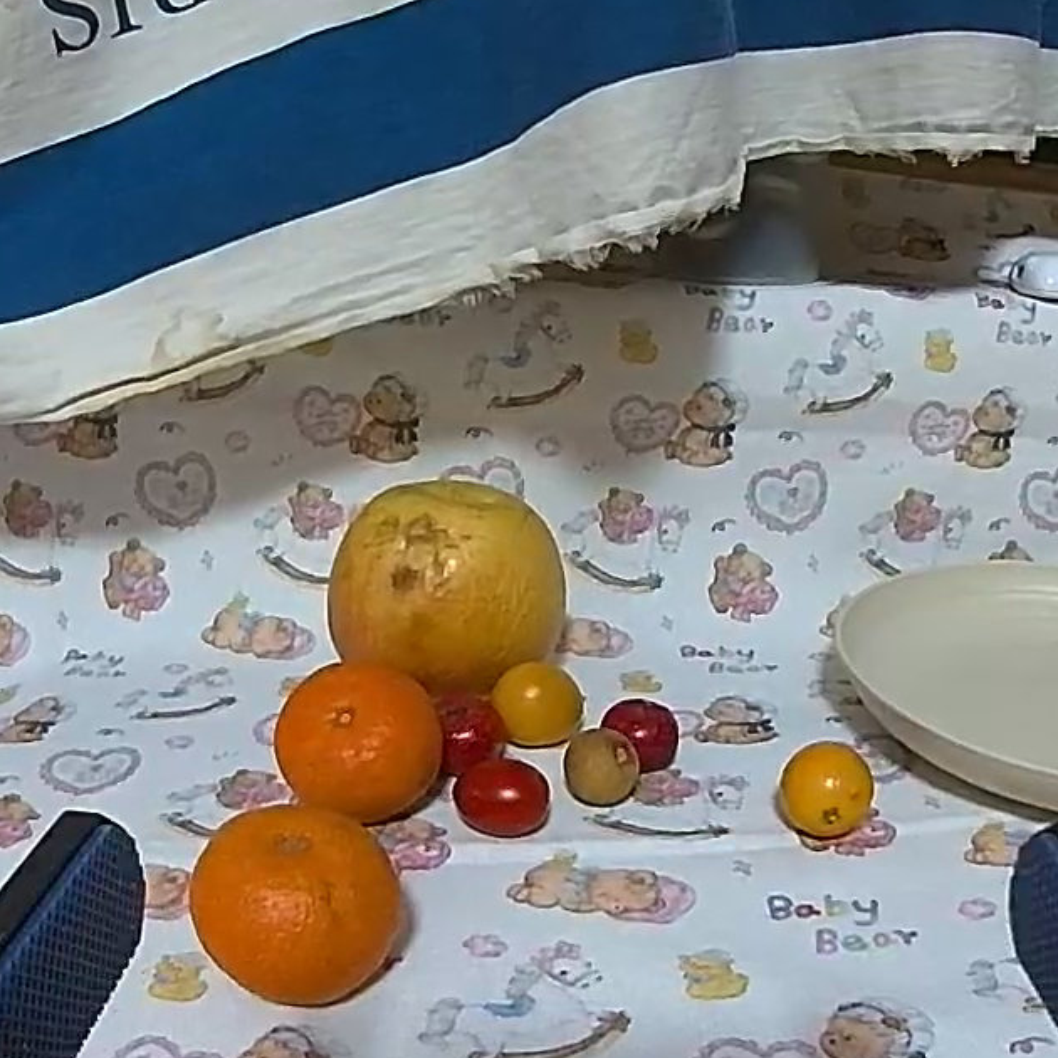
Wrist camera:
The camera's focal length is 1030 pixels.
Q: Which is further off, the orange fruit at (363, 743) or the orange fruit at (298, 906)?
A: orange fruit at (363, 743)
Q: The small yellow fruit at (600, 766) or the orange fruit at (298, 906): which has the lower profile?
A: small yellow fruit
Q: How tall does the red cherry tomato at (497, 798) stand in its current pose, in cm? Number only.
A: 1.8
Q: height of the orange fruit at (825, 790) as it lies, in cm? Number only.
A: 2.3
